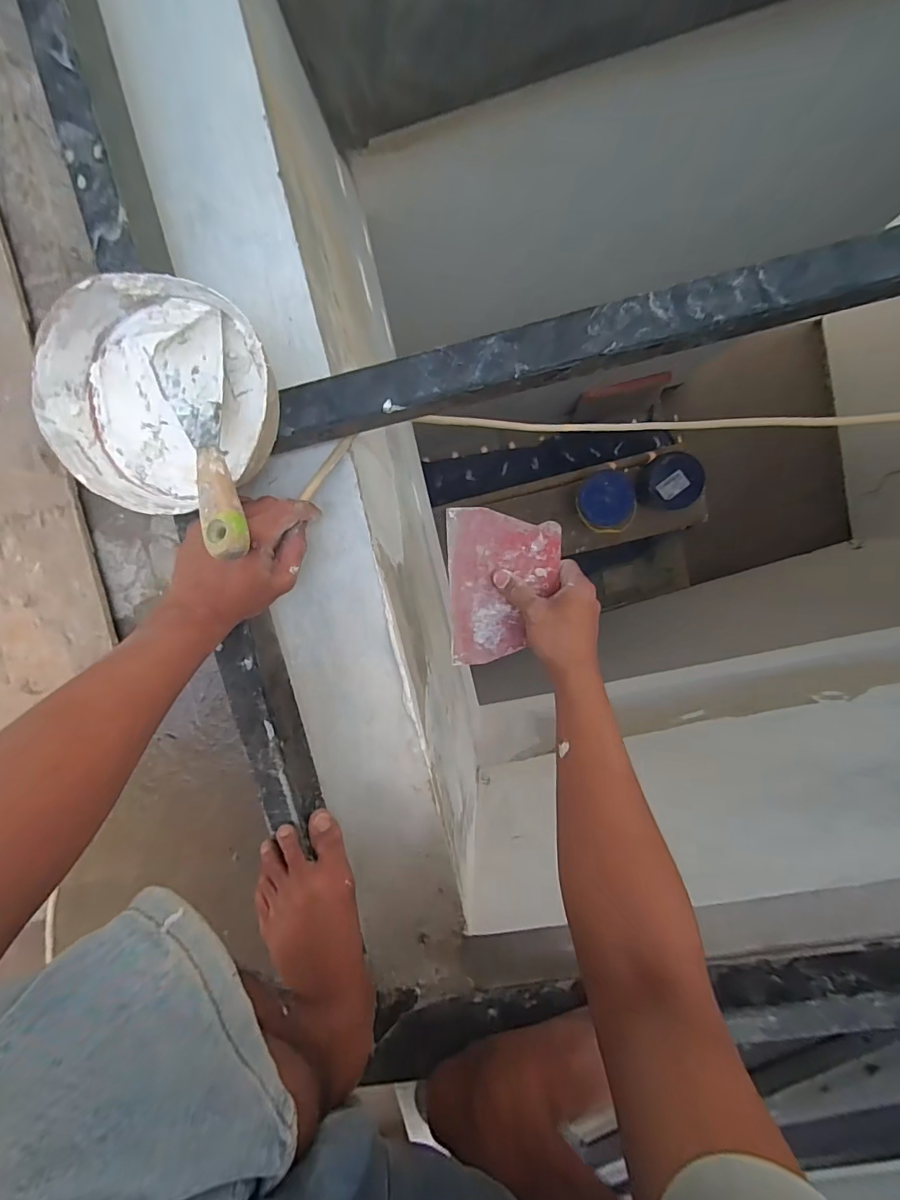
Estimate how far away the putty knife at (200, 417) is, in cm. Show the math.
Edges: (186, 324), (214, 557)
True span parallel to the image plane ≈ 18.2 cm
Apparent span = sqrt((214 - 186)^2 + (557 - 324)^2) = 235 px
Focal length ≈ 490 px
Depth = focal length * true span / apparent span = 490 * 18.2 / 235 = 37.9 cm
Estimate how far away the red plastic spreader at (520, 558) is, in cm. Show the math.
Edges: (486, 508), (486, 664)
True span parallel to the image plane ≈ 17.1 cm
Apparent span = 664 - 508 = 156 px
Depth = focal length * true span / apparent span = 490 * 17.1 / 156 = 53.7 cm
